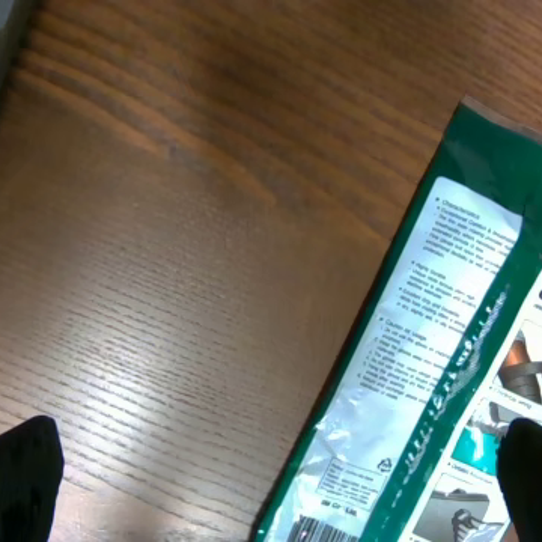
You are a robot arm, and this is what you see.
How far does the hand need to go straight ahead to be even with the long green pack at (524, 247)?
Approx. 6.4 inches.
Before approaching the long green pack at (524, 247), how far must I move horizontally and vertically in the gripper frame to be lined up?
5.1 inches right / 1.1 inches down.
